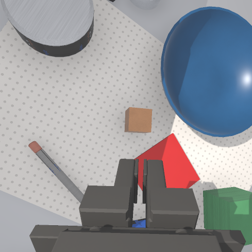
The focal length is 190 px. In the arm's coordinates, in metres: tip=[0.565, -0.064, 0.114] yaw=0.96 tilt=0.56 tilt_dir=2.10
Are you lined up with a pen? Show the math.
Pen: pixel (56, 170)
Where the gripper would land: (117, 158)
Error right in the image: about -0.070 m
Error up in the image: about -0.015 m
Image right, in the arm's axes = (cos(yaw), sin(yaw)) = (cos(0.96), sin(0.96)) = (0.574, 0.819)
Image up, in the arm's axes = (-sin(yaw), cos(yaw)) = (-0.819, 0.574)
Move = error right * image right + error up * image up = -0.070 * (0.574, 0.819) + (-0.015) * (-0.819, 0.574) = (-0.028, -0.066) m
Goal = tip + move = (0.565, -0.064) + (-0.028, -0.066) = (0.537, -0.130) m
Distance to move = sqrt((-0.028)^2 + (-0.066)^2) = 0.072 m
Lined up (within 0.02 m)? 0.072 >= 0.02, so no
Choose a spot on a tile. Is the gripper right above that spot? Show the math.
Tile: pixel (172, 163)
Where the gripper would land: (117, 158)
Error right in the image: about 0.074 m
Error up in the image: about -0.006 m
Image right, in the arm's axes = (cos(yaw), sin(yaw)) = (cos(0.96), sin(0.96)) = (0.574, 0.819)
Image up, in the arm's axes = (-sin(yaw), cos(yaw)) = (-0.819, 0.574)
Move = error right * image right + error up * image up = 0.074 * (0.574, 0.819) + (-0.006) * (-0.819, 0.574) = (0.047, 0.057) m
Goal = tip + move = (0.565, -0.064) + (0.047, 0.057) = (0.612, -0.007) m
Distance to move = sqrt(0.047^2 + 0.057^2) = 0.074 m
Lined up (within 0.02 m)? 0.074 >= 0.02, so no
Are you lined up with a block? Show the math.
Block: pixel (138, 120)
Where the gripper would land: (117, 158)
Error right in the image: about 0.019 m
Error up in the image: about 0.046 m
Image right, in the arm's axes = (cos(yaw), sin(yaw)) = (cos(0.96), sin(0.96)) = (0.574, 0.819)
Image up, in the arm's axes = (-sin(yaw), cos(yaw)) = (-0.819, 0.574)
Move = error right * image right + error up * image up = 0.019 * (0.574, 0.819) + 0.046 * (-0.819, 0.574) = (-0.027, 0.042) m
Goal = tip + move = (0.565, -0.064) + (-0.027, 0.042) = (0.538, -0.022) m
Distance to move = sqrt((-0.027)^2 + 0.042^2) = 0.050 m
Lined up (within 0.02 m)? 0.050 >= 0.02, so no
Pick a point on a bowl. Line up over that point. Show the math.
Bowl: pixel (216, 71)
Where the gripper would land: (117, 158)
Error right in the image: about 0.137 m
Error up in the image: about 0.127 m
Image right, in the arm's axes = (cos(yaw), sin(yaw)) = (cos(0.96), sin(0.96)) = (0.574, 0.819)
Image up, in the arm's axes = (-sin(yaw), cos(yaw)) = (-0.819, 0.574)
Move = error right * image right + error up * image up = 0.137 * (0.574, 0.819) + 0.127 * (-0.819, 0.574) = (-0.025, 0.185) m
Goal = tip + move = (0.565, -0.064) + (-0.025, 0.185) = (0.540, 0.121) m
Distance to move = sqrt((-0.025)^2 + 0.185^2) = 0.187 m
Lined up before moving (within 0.02 m)? 0.187 >= 0.02, so no
